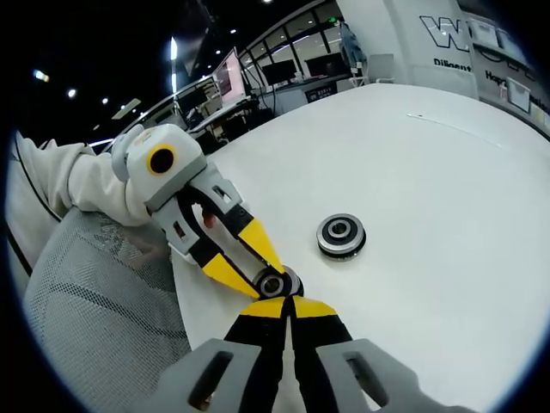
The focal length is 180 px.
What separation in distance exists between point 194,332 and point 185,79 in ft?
17.581

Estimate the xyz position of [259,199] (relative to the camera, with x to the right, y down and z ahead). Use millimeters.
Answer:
(-34, -18, 264)

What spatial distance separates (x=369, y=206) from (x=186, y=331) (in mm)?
236

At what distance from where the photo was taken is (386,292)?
0.113 m

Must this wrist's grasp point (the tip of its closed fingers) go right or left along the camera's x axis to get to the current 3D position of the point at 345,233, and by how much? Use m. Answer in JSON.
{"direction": "right", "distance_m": 0.047}

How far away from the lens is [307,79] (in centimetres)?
200.6

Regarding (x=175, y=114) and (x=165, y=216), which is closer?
(x=165, y=216)

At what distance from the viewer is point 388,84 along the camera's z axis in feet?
2.246

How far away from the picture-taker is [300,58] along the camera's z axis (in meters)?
2.919

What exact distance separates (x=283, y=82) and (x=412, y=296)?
2872mm

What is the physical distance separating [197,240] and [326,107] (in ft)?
1.938

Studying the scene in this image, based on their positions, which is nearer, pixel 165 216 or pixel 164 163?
pixel 164 163

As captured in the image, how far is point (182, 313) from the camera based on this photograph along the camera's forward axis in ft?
0.521

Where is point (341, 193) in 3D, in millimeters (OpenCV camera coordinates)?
(71, -22, 211)

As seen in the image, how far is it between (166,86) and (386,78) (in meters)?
4.888

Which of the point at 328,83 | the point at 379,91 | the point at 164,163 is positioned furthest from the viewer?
the point at 328,83

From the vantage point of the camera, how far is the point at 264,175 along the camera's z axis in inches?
12.39

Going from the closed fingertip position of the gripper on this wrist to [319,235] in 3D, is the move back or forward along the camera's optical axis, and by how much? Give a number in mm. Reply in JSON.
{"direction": "forward", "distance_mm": 31}

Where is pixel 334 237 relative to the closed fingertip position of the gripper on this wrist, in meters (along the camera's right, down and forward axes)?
(0.039, -0.040, 0.019)

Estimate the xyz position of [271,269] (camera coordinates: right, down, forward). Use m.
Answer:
(-0.009, 0.047, 0.143)

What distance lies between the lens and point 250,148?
457 mm

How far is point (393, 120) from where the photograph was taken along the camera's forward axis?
1.050 ft

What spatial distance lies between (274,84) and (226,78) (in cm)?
197.4

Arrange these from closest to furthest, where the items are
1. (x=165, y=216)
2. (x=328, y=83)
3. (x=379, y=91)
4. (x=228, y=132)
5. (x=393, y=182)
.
1. (x=165, y=216)
2. (x=393, y=182)
3. (x=379, y=91)
4. (x=328, y=83)
5. (x=228, y=132)

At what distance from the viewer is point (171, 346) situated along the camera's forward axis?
0.157 m

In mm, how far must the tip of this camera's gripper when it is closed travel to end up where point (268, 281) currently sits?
21
